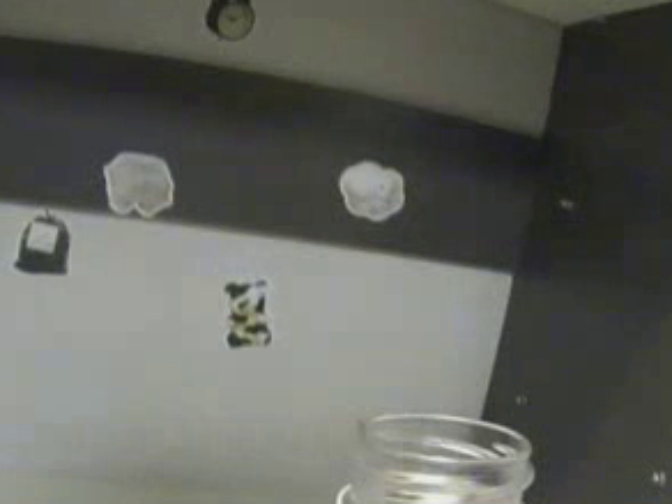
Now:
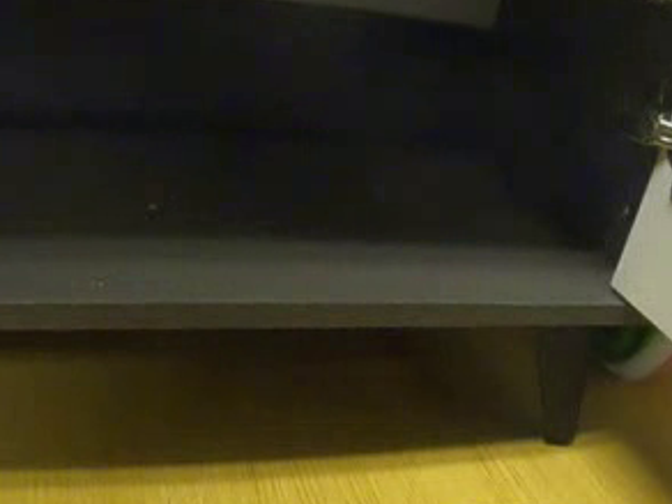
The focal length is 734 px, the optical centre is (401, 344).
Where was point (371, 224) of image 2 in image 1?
out of view
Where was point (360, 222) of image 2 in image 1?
out of view
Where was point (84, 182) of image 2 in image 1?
out of view
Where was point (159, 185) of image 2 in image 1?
out of view
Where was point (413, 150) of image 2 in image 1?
out of view
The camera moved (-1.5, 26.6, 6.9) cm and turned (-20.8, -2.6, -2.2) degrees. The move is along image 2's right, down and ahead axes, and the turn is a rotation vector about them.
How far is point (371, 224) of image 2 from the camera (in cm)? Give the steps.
Match in image 1: out of view, so can't triangulate
Depth ≈ 37.7 cm
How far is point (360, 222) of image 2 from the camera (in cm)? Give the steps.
Match in image 1: out of view, so can't triangulate
Depth ≈ 37.7 cm
